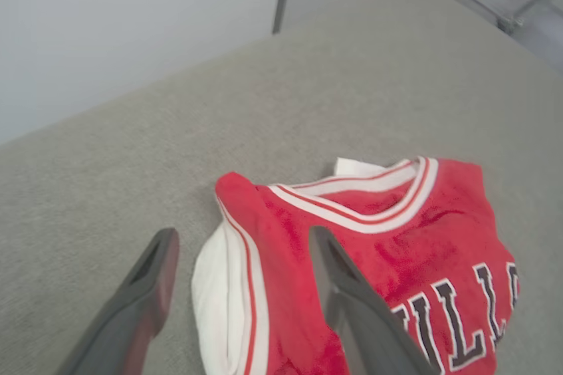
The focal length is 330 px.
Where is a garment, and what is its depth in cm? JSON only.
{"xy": [407, 215], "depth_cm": 25.8}
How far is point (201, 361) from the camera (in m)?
0.21
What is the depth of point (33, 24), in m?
0.39
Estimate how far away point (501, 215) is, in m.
0.31
